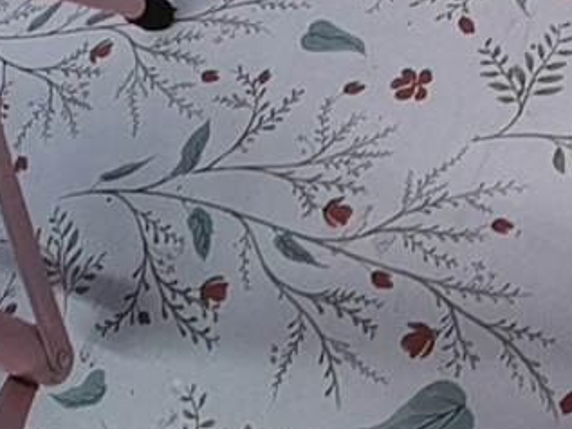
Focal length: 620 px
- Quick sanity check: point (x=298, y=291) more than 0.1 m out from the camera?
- Yes
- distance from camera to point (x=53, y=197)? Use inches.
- 10.9 in
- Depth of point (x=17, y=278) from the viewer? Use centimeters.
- 26.4 cm
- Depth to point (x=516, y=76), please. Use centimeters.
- 21.9 cm
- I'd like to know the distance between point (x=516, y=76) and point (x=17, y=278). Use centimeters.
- 23.0 cm
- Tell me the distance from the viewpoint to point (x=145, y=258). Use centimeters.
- 24.1 cm
